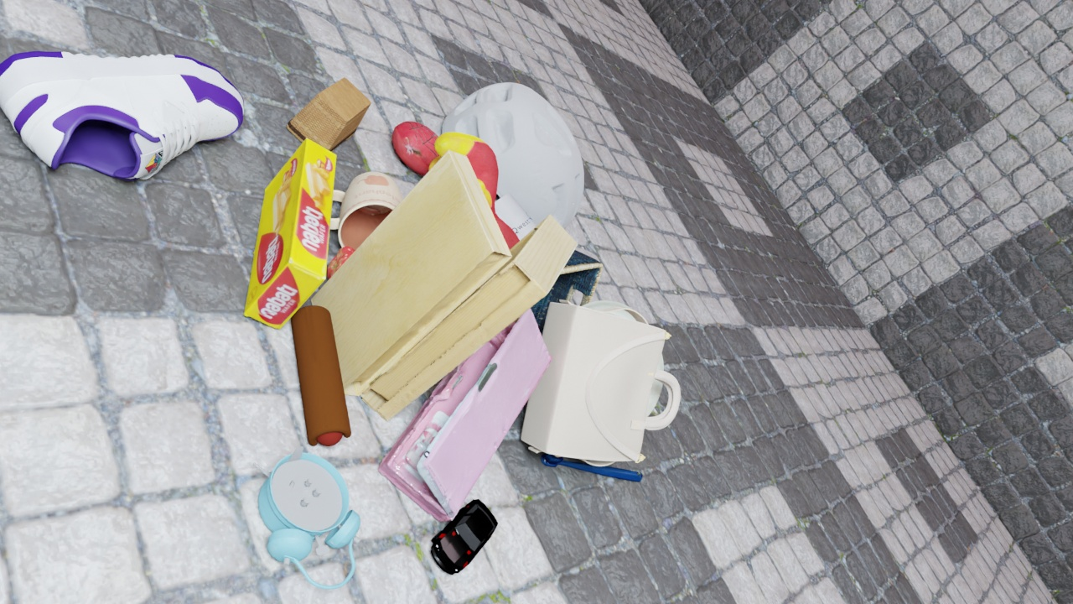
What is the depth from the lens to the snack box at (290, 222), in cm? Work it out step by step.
Edges: (311, 140), (279, 328)
Physical size across the view: about 20.0 cm
Size in pixels = sqrt((311 - 279)^2 + (328 - 140)^2) = 191 px
Focal length: about 770 px
Distance = focal length * physical size / size in pixels = 770 * 20.0 / 191 = 80.6 cm
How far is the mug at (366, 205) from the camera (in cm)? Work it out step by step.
Edges: (395, 181), (338, 242)
Physical size across the view: about 10.1 cm
Size in pixels = sqrt((395 - 338)^2 + (242 - 181)^2) = 83 px
Distance = focal length * physical size / size in pixels = 770 * 10.1 / 83 = 93.7 cm
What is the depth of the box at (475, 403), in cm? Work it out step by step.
Edges: (537, 325), (411, 499)
Physical size across the view: about 22.6 cm
Size in pixels = sqrt((537 - 411)^2 + (499 - 325)^2) = 215 px
Distance = focal length * physical size / size in pixels = 770 * 22.6 / 215 = 80.9 cm
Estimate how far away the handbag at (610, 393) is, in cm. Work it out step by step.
Edges: (603, 307), (603, 465)
Physical size across the view: about 19.4 cm
Size in pixels = 465 - 307 = 158 px
Distance = focal length * physical size / size in pixels = 770 * 19.4 / 158 = 94.5 cm
